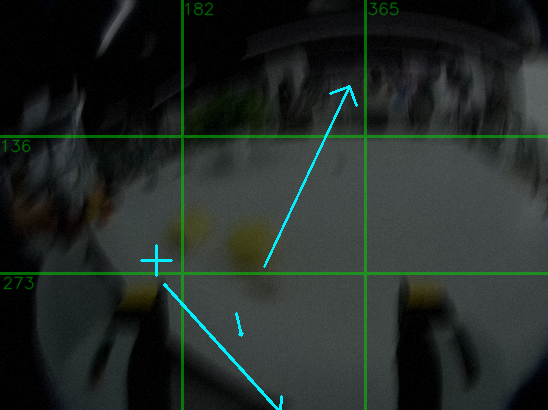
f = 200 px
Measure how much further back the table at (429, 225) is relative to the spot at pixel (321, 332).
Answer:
The table at (429, 225) is farther by 8.5 centimeters.
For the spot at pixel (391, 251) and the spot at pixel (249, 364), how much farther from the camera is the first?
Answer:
Depth difference is 9.2 centimeters.
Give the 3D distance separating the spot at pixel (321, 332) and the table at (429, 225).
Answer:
Around 26.0 centimeters, point to point.
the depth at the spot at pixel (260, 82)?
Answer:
It's about 524.1 centimeters away.
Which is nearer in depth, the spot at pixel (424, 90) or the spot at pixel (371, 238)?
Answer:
The spot at pixel (371, 238) sits closer.
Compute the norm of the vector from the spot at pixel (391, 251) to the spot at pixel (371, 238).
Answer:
approx 4.4 centimeters
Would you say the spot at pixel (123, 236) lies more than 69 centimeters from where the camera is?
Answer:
no
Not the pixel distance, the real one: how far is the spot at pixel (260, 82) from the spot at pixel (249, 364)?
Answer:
That's roughly 649.0 centimeters.
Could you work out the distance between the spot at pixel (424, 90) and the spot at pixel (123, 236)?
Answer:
Close to 322.4 centimeters.
